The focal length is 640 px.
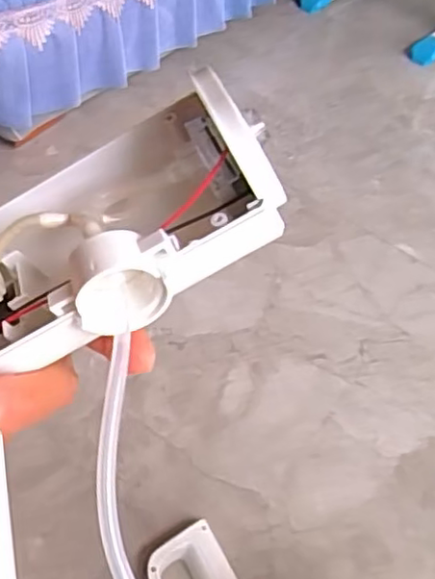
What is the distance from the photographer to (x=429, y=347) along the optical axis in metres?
0.95

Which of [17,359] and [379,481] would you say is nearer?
[17,359]

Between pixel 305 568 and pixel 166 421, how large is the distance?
0.730 feet

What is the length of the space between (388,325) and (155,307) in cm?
81.1

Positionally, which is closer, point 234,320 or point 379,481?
point 379,481

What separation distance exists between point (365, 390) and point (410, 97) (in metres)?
0.77

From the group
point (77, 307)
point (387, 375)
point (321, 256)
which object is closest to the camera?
point (77, 307)

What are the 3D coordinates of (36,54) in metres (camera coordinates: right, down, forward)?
(-0.279, -0.361, 0.934)

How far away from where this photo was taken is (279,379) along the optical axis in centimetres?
88.9

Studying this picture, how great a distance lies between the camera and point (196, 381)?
2.852 ft

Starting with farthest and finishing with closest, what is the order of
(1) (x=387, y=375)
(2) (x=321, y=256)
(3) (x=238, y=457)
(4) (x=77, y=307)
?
(2) (x=321, y=256), (1) (x=387, y=375), (3) (x=238, y=457), (4) (x=77, y=307)

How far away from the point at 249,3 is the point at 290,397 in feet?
2.99

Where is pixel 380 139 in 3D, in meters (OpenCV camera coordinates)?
(0.318, -0.296, 1.266)

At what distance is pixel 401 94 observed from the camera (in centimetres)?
138.1

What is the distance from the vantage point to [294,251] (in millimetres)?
1040

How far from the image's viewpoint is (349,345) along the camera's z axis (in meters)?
0.94

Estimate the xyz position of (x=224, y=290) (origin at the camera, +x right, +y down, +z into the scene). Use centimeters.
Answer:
(0.9, 0.0, 97.2)

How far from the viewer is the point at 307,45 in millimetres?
1501

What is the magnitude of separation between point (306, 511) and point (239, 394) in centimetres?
15.9

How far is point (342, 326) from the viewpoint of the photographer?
3.143 feet

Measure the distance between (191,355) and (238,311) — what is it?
0.348 feet

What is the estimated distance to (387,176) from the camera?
1.20 m

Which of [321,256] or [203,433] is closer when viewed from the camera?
[203,433]
